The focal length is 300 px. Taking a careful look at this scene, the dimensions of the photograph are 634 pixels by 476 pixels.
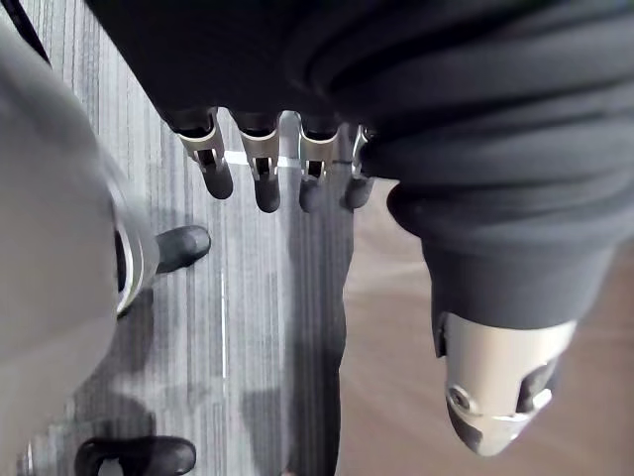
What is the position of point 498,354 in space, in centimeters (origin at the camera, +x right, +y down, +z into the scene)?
(4.2, 2.6, 7.2)

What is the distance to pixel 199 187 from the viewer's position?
0.571 m

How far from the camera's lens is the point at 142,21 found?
0.206 feet

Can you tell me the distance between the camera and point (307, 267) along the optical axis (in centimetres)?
64.2

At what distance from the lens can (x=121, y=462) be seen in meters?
0.504

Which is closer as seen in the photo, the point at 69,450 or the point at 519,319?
the point at 519,319

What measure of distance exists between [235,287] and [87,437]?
1.112 ft

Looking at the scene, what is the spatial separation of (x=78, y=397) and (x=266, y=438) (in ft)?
1.116

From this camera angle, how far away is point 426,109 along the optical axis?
52 millimetres

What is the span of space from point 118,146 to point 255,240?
28.5 cm

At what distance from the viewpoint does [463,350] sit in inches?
3.06

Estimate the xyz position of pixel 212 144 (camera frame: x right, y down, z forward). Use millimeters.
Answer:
(-50, -46, 134)

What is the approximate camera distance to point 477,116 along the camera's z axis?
0.049 meters

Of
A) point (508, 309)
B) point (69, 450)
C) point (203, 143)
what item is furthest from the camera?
point (69, 450)

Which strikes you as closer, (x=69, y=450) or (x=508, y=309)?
(x=508, y=309)

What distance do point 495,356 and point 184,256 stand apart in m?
0.559

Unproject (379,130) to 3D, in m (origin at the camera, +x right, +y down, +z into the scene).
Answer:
(0.012, -0.025, 0.064)

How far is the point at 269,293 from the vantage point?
61.6cm

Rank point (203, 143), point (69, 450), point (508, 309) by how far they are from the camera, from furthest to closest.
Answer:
point (69, 450) → point (203, 143) → point (508, 309)

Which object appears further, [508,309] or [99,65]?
[99,65]

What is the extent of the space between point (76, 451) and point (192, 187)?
0.485 meters

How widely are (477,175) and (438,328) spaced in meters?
0.047

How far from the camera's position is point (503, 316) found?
66 mm
